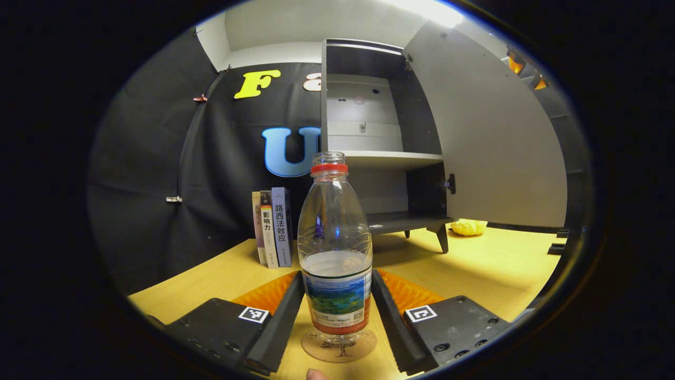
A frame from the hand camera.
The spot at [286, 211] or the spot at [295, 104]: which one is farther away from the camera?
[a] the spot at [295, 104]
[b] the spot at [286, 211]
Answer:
a
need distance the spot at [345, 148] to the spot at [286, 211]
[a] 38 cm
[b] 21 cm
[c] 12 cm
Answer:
a
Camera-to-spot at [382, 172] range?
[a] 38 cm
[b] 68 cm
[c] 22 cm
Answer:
b
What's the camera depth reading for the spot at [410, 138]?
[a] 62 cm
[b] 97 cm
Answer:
a
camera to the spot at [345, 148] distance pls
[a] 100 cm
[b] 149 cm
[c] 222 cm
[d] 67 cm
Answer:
d
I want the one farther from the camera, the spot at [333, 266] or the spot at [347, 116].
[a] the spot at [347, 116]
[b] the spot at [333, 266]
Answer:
a
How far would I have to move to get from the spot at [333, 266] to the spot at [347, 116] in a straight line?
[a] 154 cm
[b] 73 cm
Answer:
b
